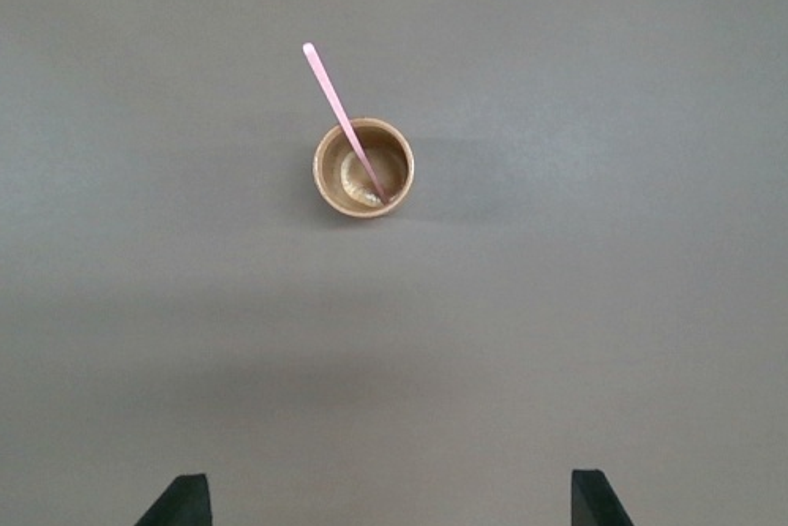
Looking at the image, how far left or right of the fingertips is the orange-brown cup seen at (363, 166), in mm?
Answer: left by 46 mm
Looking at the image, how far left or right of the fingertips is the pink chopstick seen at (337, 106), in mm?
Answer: left by 58 mm
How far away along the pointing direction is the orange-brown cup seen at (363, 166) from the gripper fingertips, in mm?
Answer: 394 mm
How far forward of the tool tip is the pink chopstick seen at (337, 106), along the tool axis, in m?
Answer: 0.317 m
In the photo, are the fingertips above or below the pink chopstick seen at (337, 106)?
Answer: below
